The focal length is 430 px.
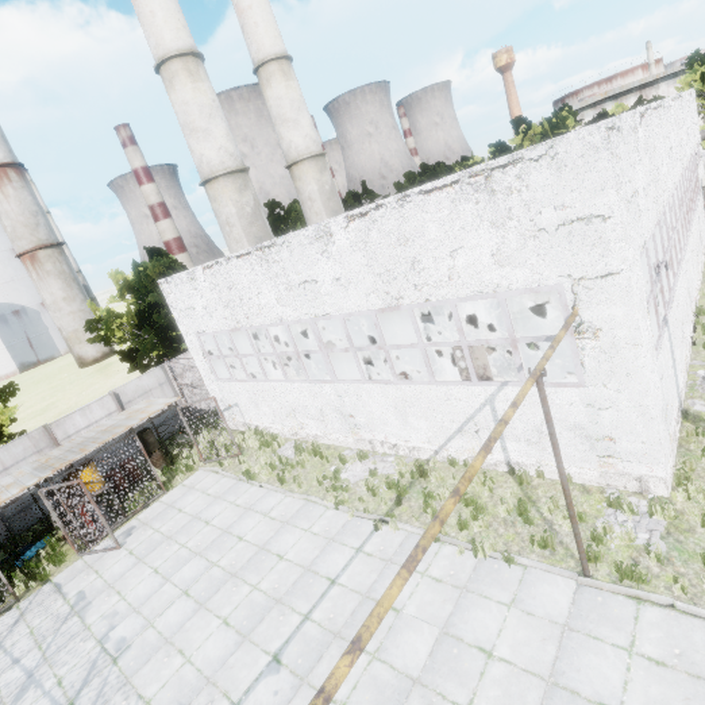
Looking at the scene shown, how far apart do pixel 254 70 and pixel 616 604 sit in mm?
31680

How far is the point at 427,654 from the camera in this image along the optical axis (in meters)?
8.38

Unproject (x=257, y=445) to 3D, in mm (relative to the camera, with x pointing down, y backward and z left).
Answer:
(3943, -18858, 4126)

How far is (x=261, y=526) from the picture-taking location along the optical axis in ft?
45.1

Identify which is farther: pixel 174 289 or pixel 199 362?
pixel 199 362

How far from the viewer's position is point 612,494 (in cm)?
980

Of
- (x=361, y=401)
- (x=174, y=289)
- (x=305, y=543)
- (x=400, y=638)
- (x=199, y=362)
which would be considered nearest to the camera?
(x=400, y=638)

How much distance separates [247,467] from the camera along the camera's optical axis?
17325mm

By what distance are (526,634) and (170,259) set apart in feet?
81.2

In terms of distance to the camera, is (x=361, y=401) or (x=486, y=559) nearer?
(x=486, y=559)

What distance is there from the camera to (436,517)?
4.98 metres

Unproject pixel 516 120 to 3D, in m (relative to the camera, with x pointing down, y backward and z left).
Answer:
(-19.40, -35.17, -13.67)

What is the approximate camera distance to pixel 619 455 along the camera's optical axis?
10.0 meters

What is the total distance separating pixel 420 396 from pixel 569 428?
13.3 ft

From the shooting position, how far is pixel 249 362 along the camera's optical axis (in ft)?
76.0

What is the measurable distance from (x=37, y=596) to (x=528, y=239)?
18.1m

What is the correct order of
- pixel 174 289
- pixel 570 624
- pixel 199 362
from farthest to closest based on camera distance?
pixel 199 362
pixel 174 289
pixel 570 624

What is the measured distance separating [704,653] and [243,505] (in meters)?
12.3

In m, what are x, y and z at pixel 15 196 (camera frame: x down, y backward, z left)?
(-20.24, -54.49, 43.59)

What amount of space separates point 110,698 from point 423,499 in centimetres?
848

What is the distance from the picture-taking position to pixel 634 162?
30.1 feet

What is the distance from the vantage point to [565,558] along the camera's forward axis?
9.25m

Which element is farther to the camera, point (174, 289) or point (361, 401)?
point (174, 289)
